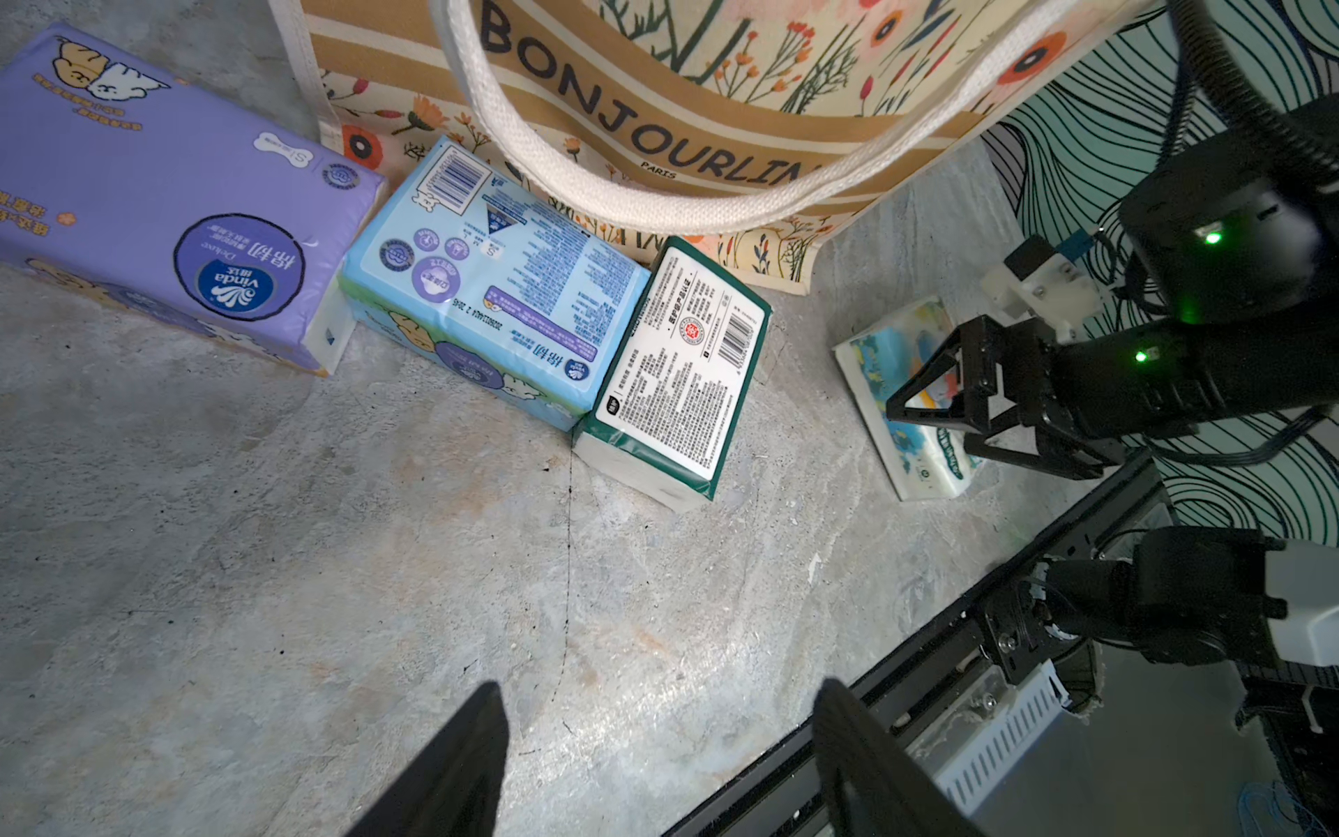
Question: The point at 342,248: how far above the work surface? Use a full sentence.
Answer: Relative to the work surface, the height of the point at 342,248 is 6 cm.

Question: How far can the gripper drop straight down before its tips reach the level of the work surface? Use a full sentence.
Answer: The fingertips are 20 cm off the work surface.

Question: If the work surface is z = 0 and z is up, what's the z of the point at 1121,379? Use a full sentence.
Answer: The point at 1121,379 is 17 cm above the work surface.

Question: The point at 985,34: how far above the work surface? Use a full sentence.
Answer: The point at 985,34 is 21 cm above the work surface.

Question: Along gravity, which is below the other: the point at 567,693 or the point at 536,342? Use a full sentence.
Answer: The one that's lower is the point at 567,693.

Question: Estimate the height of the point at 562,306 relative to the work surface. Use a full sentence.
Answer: Relative to the work surface, the height of the point at 562,306 is 6 cm.

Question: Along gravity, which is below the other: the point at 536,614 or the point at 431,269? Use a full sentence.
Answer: Of the point at 536,614 and the point at 431,269, the point at 536,614 is lower.

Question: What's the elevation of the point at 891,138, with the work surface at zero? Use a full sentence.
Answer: The point at 891,138 is 16 cm above the work surface.

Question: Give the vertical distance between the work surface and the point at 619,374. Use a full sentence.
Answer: Relative to the work surface, the height of the point at 619,374 is 6 cm.

